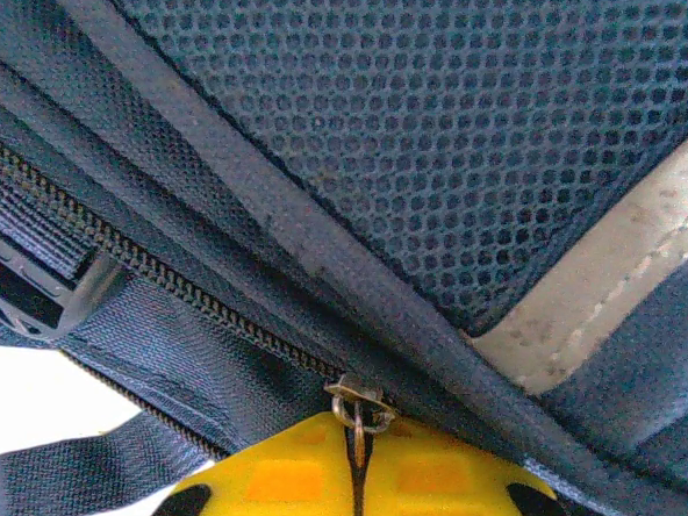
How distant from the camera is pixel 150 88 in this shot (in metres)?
0.061

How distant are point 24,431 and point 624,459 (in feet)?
0.541

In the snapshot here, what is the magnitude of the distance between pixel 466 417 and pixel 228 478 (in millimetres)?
37

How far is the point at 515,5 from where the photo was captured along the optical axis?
5.6 cm

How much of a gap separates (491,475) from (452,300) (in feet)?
0.089

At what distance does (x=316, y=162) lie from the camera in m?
0.060

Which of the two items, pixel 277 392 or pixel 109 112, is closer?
pixel 109 112

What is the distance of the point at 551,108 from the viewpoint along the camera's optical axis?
55mm

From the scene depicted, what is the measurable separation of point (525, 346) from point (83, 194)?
0.070 meters

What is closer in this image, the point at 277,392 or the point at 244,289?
the point at 244,289

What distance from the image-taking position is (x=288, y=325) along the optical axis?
3.01 inches

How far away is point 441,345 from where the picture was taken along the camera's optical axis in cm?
6.1

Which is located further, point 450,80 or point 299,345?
point 299,345

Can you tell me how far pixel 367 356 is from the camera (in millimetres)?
72

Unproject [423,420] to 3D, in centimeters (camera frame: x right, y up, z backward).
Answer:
(1.4, -2.8, -7.7)

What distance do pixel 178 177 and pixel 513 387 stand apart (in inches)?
2.23

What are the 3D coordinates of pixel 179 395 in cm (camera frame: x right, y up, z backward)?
(-3.8, -3.2, -10.5)

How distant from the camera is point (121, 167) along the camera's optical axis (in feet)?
0.230

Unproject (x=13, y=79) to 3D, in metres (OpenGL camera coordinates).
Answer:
(-0.048, 0.026, -0.067)

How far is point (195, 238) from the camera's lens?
7.1 cm
